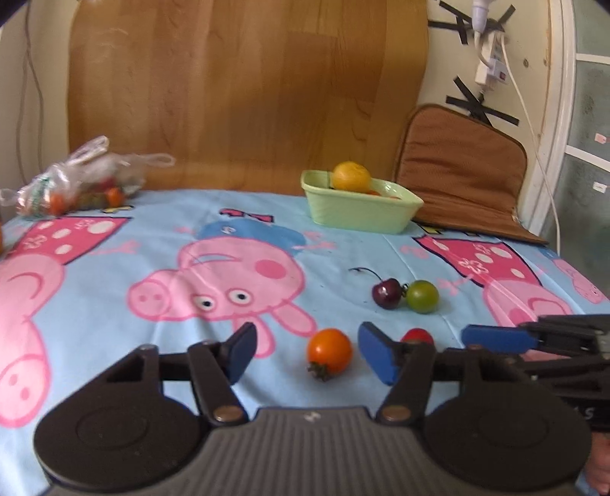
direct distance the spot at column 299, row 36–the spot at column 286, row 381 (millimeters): 534
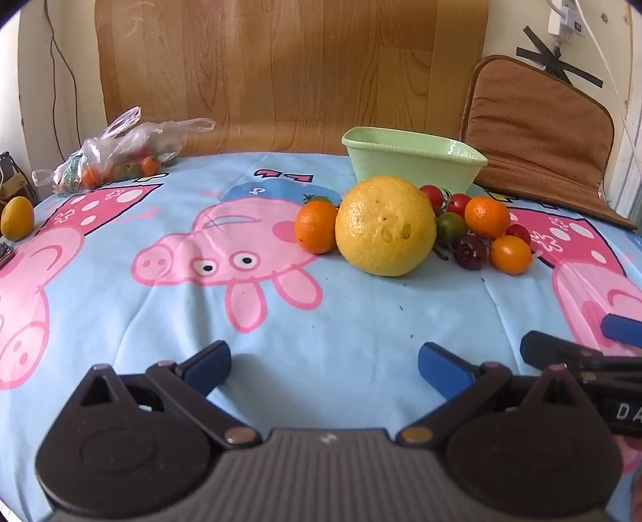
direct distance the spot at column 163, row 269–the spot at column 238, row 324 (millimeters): 89
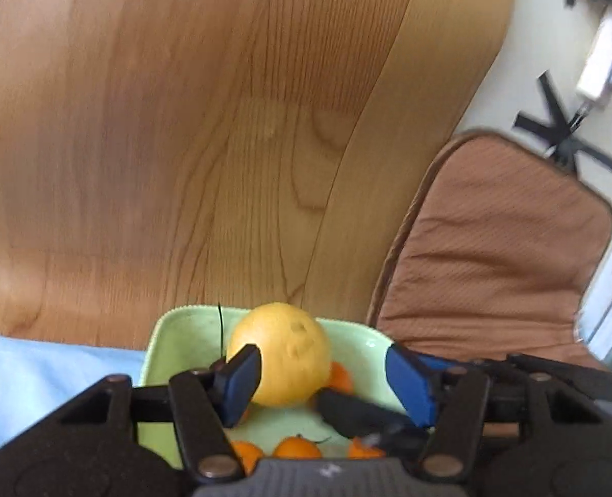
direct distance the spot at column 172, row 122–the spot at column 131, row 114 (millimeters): 30
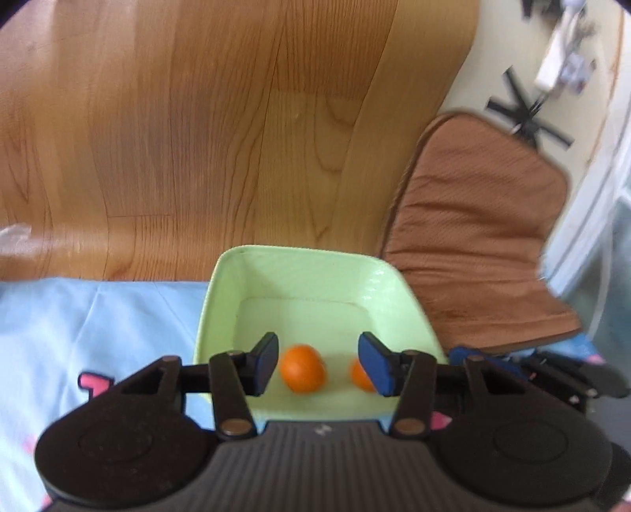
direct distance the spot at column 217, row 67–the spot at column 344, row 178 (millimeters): 182
